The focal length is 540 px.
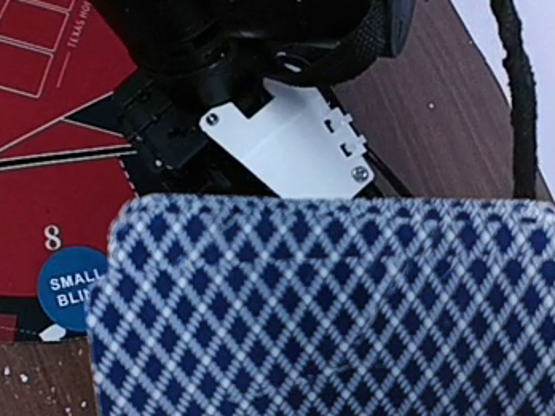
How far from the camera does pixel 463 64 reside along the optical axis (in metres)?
0.550

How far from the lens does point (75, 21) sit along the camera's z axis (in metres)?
0.345

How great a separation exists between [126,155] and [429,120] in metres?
0.286

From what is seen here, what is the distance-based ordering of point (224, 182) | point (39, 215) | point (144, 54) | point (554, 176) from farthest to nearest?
point (554, 176), point (39, 215), point (224, 182), point (144, 54)

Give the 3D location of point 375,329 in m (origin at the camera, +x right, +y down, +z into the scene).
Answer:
(0.010, 0.013, 0.056)

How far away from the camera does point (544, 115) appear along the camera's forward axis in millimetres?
546

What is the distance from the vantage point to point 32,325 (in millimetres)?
269

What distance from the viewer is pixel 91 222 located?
305mm

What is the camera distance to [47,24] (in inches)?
13.11

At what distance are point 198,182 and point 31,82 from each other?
142 mm

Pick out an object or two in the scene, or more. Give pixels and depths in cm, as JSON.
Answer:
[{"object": "held cards", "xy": [356, 391], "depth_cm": 5.7}]

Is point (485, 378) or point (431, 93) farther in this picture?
point (431, 93)

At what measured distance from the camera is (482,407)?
54mm

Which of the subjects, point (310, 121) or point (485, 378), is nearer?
point (485, 378)

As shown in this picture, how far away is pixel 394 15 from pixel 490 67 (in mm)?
487

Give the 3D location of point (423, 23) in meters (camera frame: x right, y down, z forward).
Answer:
(0.153, -0.199, 0.541)

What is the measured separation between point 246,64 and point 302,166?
0.051 m

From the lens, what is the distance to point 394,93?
47.6 cm
